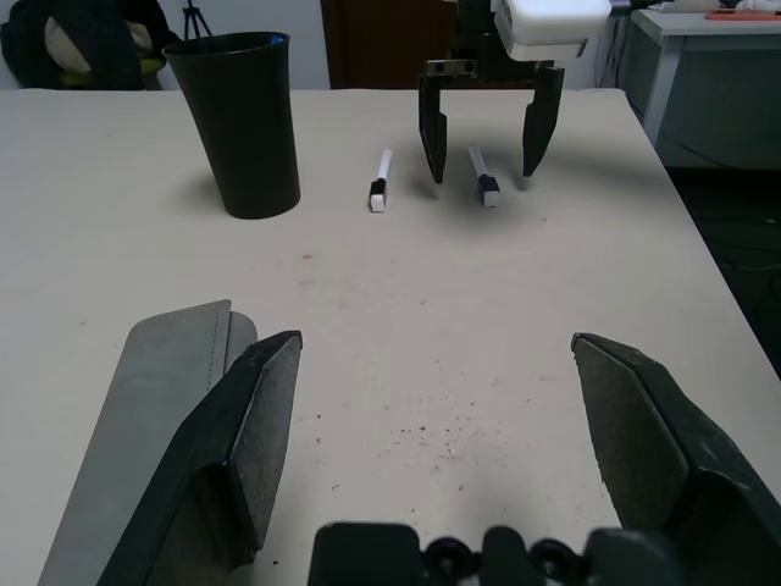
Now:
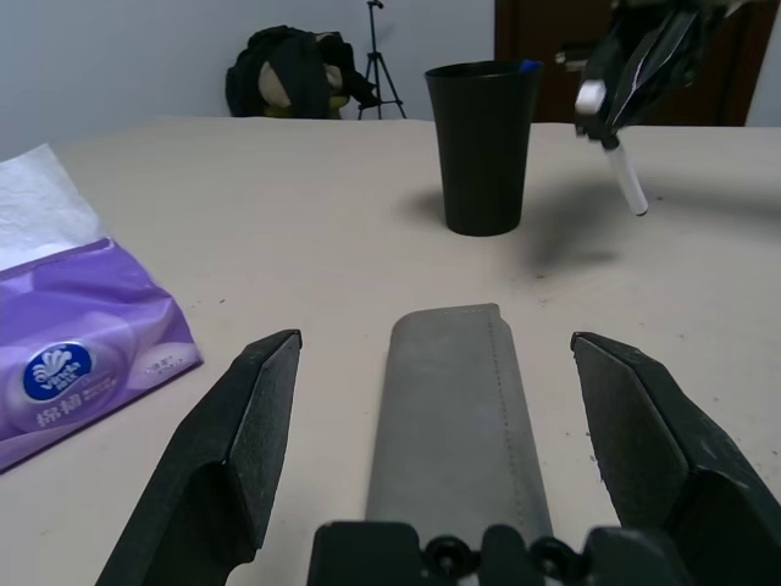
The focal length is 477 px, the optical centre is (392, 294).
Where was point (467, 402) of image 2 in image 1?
[178, 411]
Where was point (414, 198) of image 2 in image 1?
[194, 181]
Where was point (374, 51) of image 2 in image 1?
[190, 7]
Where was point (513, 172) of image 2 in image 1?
[277, 152]
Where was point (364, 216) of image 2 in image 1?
[140, 206]
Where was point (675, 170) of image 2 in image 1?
[452, 135]
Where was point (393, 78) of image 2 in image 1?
hidden
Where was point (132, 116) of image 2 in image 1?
out of view
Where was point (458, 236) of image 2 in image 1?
[236, 220]
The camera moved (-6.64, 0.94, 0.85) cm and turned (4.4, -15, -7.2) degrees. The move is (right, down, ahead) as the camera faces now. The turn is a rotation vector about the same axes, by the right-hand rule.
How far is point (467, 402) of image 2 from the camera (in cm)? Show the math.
Same point in image 1: (178, 411)
Lens distortion: small
Corrected for the turn = (178, 411) rotated by (-4.4, 15, 7.2) degrees = (298, 421)
Disparity in x = 298 − 467 = -169 px
Pixels from centre = 298 − 392 = -94 px
Depth = (focal length × move right − pixels from centre × move ahead) ÷ disparity = (477 × (-6.64) − (-94) × 0.85) ÷ (-169) = (-3167.28 − (-79.9)) ÷ (-169) = -3087.38 ÷ (-169) = 18.3 cm
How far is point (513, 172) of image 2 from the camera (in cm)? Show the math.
Same point in image 1: (277, 152)
Lens distortion: small
Corrected for the turn = (277, 152) rotated by (-4.4, 15, 7.2) degrees = (420, 189)
Disparity in x = 420 − 513 = -93 px
Pixels from centre = 420 − 392 = 28 px
Depth = (focal length × move right − pixels from centre × move ahead) ÷ disparity = (477 × (-6.64) − 28 × 0.85) ÷ (-93) = (-3167.28 − 23.8) ÷ (-93) = -3191.08 ÷ (-93) = 34.3 cm
